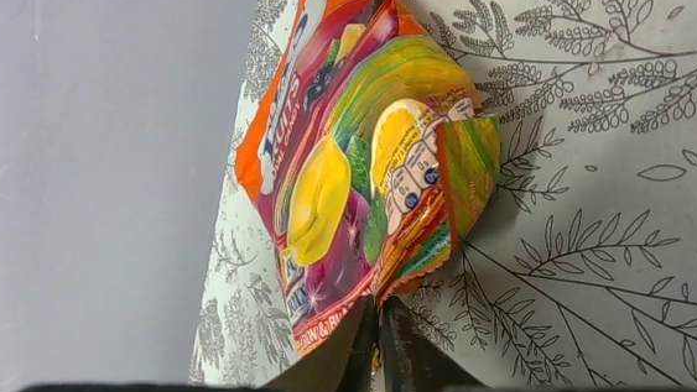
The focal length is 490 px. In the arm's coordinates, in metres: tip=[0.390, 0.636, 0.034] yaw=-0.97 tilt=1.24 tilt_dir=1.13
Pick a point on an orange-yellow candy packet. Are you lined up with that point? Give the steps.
Orange-yellow candy packet: pixel (353, 155)
Where the gripper would land, going straight down: (378, 307)
Offset right in the image ≈ 0.003 m
Offset up in the image ≈ 0.045 m
Image right, in the arm's axes = (cos(yaw), sin(yaw)) = (cos(-0.97), sin(-0.97)) = (0.565, -0.825)
Image up, in the arm's axes = (-sin(yaw), cos(yaw)) = (0.825, 0.565)
Move = offset right × image right + offset up × image up = 0.003 × (0.565, -0.825) + 0.045 × (0.825, 0.565) = (0.039, 0.023) m
New position = tip + move = (0.390, 0.636) + (0.039, 0.023) = (0.429, 0.659) m
Distance to move = √(0.039² + 0.023²) = 0.045 m
Lined up (within 0.02 m)? 0.045 ≥ 0.02, so no
